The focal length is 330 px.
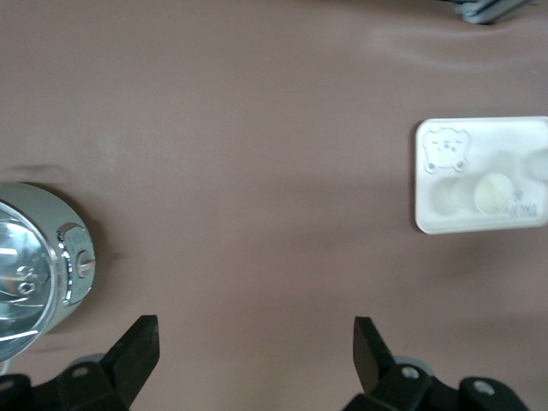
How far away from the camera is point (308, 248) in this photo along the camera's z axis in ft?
2.073

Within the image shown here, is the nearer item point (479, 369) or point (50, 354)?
point (50, 354)

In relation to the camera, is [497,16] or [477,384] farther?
[497,16]

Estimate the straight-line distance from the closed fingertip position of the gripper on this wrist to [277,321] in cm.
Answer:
49.9

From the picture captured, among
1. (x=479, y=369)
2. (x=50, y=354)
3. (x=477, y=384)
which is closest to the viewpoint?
(x=477, y=384)

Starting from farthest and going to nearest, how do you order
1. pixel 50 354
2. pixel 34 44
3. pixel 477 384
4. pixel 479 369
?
pixel 479 369 > pixel 50 354 > pixel 34 44 > pixel 477 384

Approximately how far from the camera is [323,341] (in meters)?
0.656

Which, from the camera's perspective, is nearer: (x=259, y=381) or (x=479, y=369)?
(x=259, y=381)

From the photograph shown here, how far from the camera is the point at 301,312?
0.643m

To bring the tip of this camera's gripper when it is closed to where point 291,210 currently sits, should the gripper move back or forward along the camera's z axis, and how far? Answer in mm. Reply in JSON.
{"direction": "forward", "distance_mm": 455}

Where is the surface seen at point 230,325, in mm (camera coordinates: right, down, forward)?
(-87, 220, 626)

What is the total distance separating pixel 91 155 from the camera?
0.560 m

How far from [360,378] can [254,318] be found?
51.9cm

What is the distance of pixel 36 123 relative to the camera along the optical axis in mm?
543

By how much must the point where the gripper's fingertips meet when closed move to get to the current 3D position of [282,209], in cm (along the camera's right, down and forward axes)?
(2.2, -6.2, 45.3)

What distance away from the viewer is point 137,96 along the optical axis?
22.06 inches

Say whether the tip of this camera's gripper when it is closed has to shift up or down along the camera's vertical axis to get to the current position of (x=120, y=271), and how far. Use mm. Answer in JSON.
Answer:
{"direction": "down", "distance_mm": 48}

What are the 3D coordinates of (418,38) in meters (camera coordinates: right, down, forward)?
(0.266, -0.322, 0.619)

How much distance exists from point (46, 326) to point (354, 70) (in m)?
0.644

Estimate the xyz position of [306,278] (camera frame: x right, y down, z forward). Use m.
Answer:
(0.056, 0.133, 0.637)

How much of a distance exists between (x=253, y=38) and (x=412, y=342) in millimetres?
669

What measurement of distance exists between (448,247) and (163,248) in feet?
1.836

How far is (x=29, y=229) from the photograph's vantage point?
438 mm

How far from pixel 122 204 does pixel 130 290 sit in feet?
0.513

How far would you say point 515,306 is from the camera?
0.712 metres

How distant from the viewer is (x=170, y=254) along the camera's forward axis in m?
0.597

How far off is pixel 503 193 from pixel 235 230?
1.570 ft
